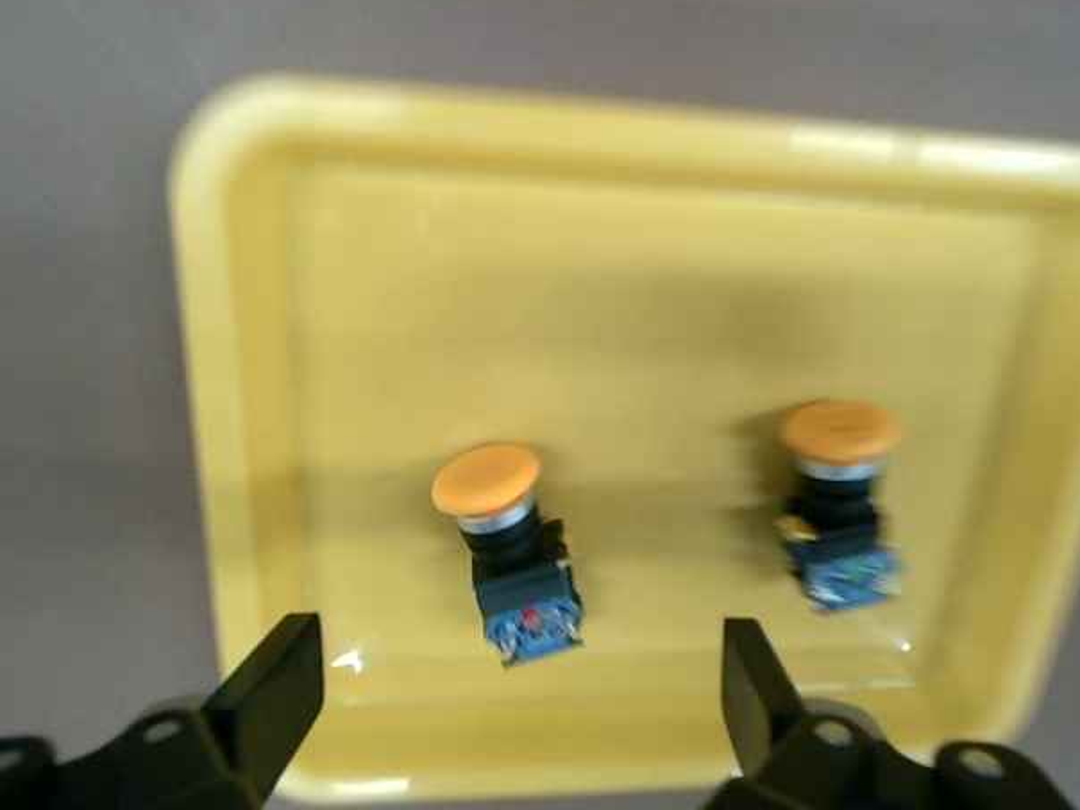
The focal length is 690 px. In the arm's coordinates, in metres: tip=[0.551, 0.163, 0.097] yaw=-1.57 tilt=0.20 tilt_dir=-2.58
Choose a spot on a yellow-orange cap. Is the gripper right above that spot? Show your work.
Yellow-orange cap: pixel (483, 483)
Spot straight below the gripper: (518, 491)
Gap right in the picture ≈ -0.011 m
Gap up in the picture ≈ 0.002 m
Picture right, in the arm's axes = (cos(yaw), sin(yaw)) = (cos(-1.57), sin(-1.57)) = (0.001, -1.000)
Picture up, in the arm's axes = (-sin(yaw), cos(yaw)) = (1.000, 0.001)
Move = gap right × picture right + gap up × picture up = -0.011 × (0.001, -1.000) + 0.002 × (1.000, 0.001) = (0.002, 0.011) m
New position = tip + move = (0.551, 0.163) + (0.002, 0.011) = (0.553, 0.174) m
Length of the move = √(0.002² + 0.011²) = 0.011 m
Lined up (within 0.02 m)? 0.011 < 0.02, so yes
